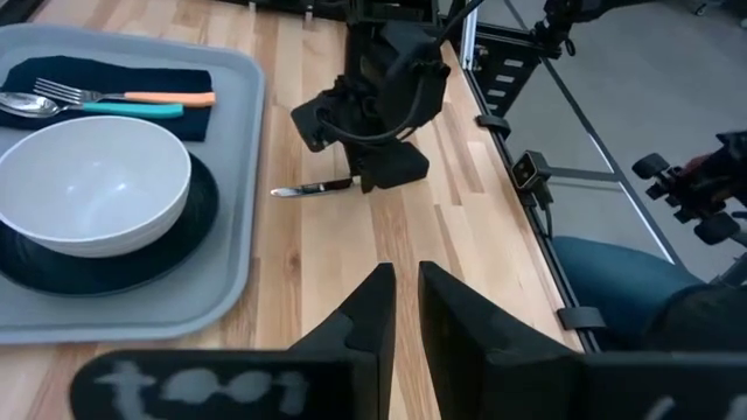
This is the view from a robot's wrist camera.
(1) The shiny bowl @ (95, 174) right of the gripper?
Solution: nope
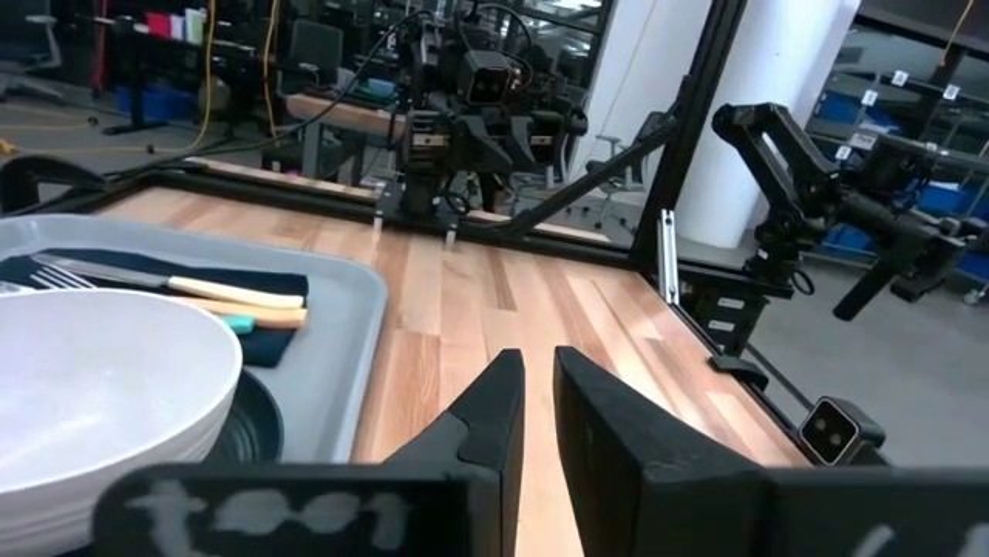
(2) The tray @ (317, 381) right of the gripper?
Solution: nope
